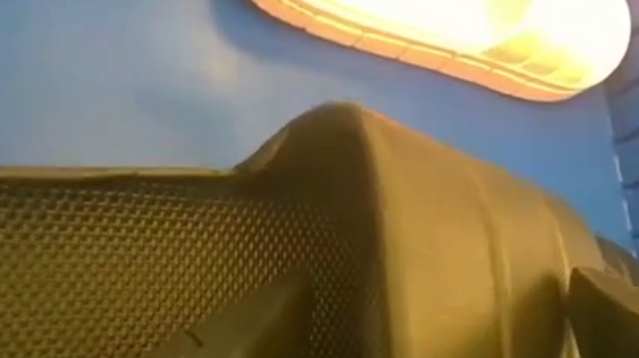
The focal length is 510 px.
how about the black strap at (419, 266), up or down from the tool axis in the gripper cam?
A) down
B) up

B

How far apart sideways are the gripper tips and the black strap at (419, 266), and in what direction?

0.5 centimeters left

